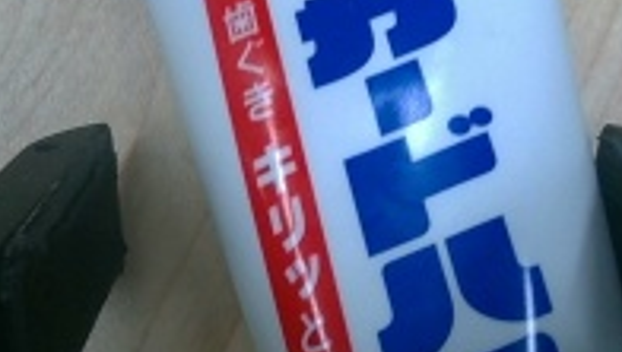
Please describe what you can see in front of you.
I see a close-up of a tube with Japanese writing on it, lying on a light wood-grained surface. Dark gripper fingers are visible at the left and right edges of the view.

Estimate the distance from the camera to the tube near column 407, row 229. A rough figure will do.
83 mm

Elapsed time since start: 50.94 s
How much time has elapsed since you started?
50.94 seconds have elapsed since the start.

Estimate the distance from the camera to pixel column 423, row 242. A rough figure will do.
83 mm

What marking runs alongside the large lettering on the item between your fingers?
A red stripe with white Japanese characters.

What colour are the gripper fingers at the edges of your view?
The gripper fingers are black or very dark grey.

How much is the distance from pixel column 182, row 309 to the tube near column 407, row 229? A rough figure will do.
40 mm

